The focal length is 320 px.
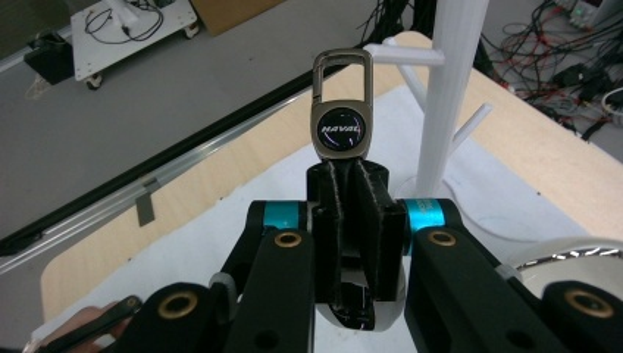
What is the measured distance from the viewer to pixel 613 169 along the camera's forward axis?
0.985 ft

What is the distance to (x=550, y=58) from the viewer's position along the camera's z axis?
1112 millimetres

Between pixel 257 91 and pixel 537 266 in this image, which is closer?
pixel 537 266

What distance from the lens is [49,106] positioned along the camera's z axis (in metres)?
1.710

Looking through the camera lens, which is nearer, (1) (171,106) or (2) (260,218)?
(2) (260,218)

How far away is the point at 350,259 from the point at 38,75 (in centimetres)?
251.0

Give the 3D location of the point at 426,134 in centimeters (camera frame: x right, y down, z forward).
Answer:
(7.8, -2.8, 21.4)

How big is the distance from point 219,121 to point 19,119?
1231 mm

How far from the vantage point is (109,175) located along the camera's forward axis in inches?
53.45

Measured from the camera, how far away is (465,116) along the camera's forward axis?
1.206 feet

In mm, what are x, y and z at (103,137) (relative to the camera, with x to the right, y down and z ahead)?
(-970, -180, 1485)

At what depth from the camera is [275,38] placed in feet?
5.109

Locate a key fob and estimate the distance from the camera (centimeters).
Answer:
(338, 111), 11.0 centimeters

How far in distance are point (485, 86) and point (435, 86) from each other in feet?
0.824

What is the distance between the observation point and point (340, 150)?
0.369 ft

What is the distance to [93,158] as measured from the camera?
1.435m

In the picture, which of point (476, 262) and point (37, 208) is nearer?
point (476, 262)

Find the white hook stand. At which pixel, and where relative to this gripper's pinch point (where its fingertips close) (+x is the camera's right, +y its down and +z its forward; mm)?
(448, 94), offset (70, -53, 69)

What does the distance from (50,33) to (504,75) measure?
2.308 m
